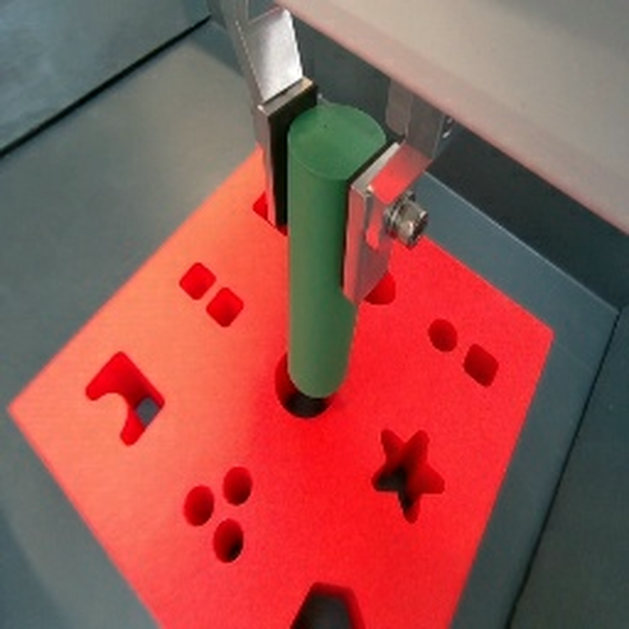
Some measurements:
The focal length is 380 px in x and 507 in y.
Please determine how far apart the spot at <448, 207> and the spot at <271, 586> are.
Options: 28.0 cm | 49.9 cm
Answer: 28.0 cm
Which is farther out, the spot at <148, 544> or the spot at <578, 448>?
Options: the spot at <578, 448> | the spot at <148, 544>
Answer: the spot at <578, 448>
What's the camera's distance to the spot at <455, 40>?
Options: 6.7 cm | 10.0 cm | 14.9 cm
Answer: 6.7 cm
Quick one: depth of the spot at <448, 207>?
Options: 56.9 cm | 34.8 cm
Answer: 34.8 cm
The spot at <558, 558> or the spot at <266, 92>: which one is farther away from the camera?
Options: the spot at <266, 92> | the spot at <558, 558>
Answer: the spot at <558, 558>
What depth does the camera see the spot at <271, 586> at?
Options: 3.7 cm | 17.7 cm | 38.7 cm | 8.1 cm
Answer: 17.7 cm
